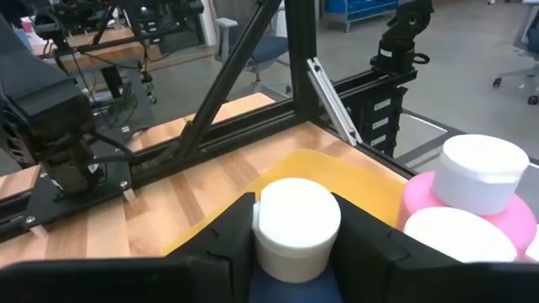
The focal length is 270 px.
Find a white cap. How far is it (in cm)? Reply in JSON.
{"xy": [296, 221], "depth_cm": 8.2}
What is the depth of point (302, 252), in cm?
7.7
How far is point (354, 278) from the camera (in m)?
0.079
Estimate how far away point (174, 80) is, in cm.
339.4
